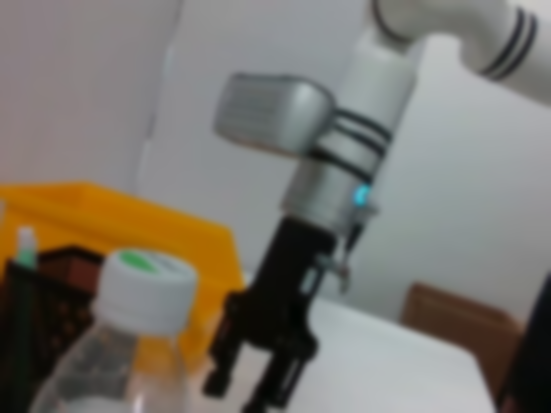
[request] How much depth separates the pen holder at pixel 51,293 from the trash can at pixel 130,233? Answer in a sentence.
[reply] Depth difference is 0.12 m.
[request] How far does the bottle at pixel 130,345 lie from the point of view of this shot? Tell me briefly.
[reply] 0.17 m, roughly.
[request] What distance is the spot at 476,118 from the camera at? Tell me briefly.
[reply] Looks like 2.47 m.
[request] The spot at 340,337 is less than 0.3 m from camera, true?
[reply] No.
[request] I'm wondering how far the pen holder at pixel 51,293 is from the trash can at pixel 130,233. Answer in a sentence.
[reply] That's roughly 0.12 m.
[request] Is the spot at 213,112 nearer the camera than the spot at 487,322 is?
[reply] Yes.
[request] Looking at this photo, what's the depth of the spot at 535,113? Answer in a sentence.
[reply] It's about 2.42 m away.
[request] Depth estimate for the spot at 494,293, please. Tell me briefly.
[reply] Approximately 2.57 m.
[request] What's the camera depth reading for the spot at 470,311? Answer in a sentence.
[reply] The camera is 2.49 m from the spot at 470,311.
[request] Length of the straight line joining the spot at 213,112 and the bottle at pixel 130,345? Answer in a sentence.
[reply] It comes to 0.74 m.
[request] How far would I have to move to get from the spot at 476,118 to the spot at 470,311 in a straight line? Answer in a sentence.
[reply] My estimate is 0.91 m.
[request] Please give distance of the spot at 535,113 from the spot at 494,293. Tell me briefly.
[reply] Roughly 0.86 m.
